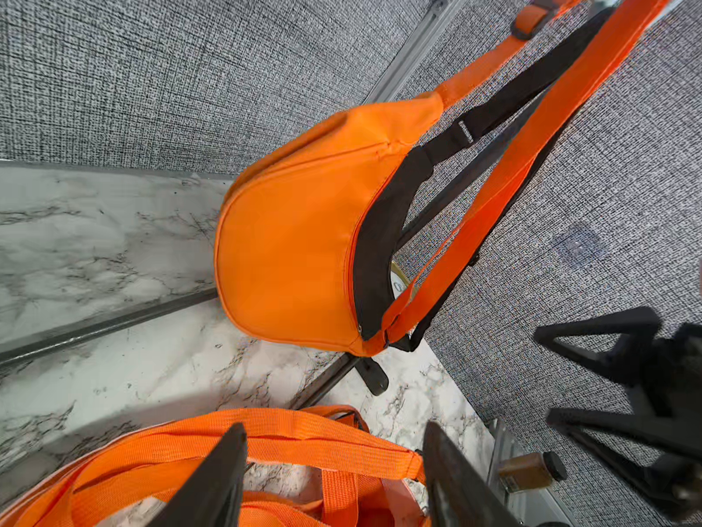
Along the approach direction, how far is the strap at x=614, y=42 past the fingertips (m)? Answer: 0.174 m
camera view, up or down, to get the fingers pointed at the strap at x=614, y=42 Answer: Up
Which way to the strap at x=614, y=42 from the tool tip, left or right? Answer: Right
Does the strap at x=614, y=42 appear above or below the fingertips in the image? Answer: Above
